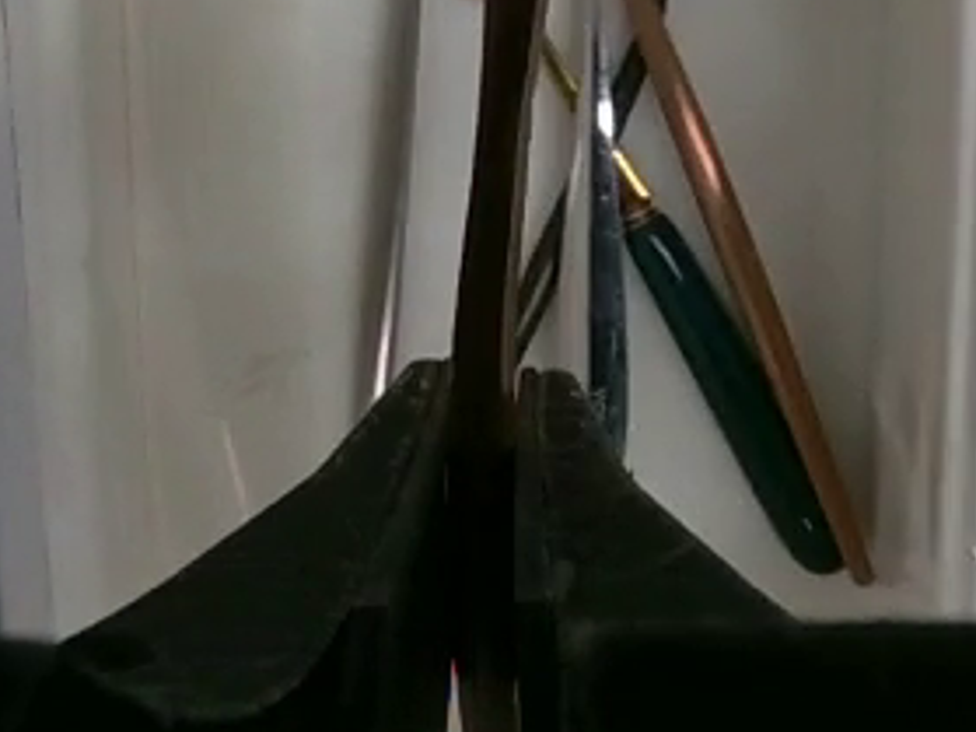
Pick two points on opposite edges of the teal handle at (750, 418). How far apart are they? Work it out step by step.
True size ≈ 8.3 cm
Edge pixels: (646, 211), (825, 568)
Apparent size = √((825 - 646)² + (568 - 211)²) = 399 px
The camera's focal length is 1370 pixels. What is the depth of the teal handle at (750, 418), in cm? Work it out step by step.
Distance = focal length · true size / apparent size = 1370 · 8.3 / 399 = 28.5 cm
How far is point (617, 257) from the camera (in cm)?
28.0
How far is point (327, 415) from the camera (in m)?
0.300
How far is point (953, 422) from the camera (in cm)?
19.1
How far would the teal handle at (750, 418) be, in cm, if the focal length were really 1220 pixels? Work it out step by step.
Distance = focal length · true size / apparent size = 1220 · 8.3 / 399 = 25.4 cm
